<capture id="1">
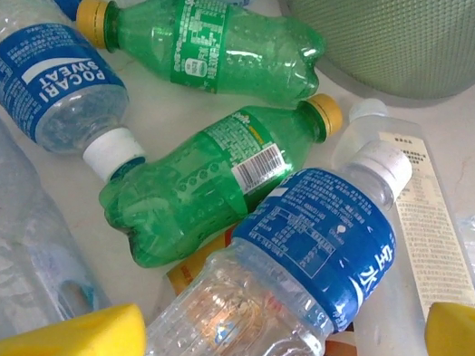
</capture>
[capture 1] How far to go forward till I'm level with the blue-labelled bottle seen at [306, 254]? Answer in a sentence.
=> Measured along the approach axis, the fingertips are short of the blue-labelled bottle seen at [306, 254] by 41 mm.
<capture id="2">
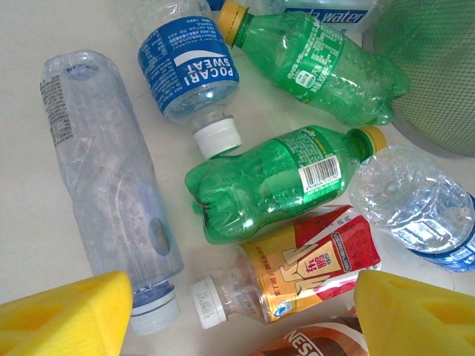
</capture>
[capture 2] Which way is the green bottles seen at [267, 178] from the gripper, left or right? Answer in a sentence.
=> Aligning the TCP with the green bottles seen at [267, 178] requires a shift to the right.
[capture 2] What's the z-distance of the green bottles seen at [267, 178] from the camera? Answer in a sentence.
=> From the lens, the green bottles seen at [267, 178] is about 191 mm away.
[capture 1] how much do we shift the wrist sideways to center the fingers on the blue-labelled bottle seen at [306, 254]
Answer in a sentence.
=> For the fingers to line up with the blue-labelled bottle seen at [306, 254], the hand should shift 8 mm to the right.
